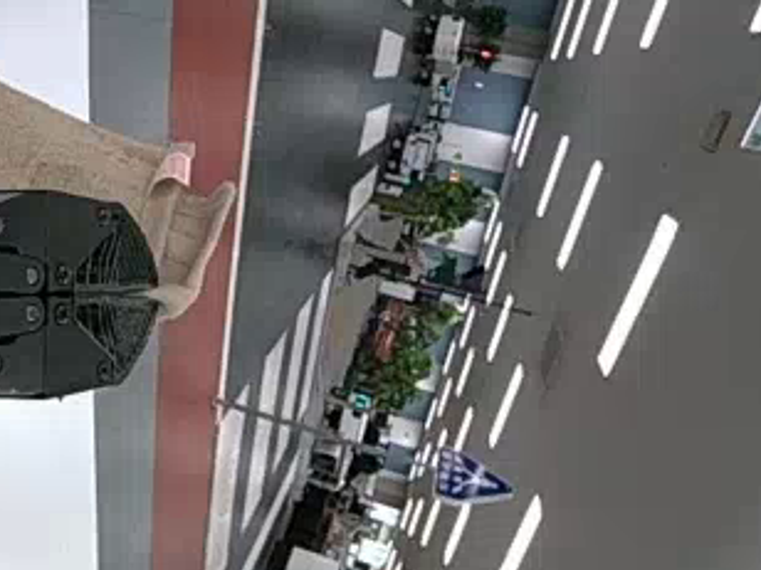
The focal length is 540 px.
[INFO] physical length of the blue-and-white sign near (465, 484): 1.5 feet
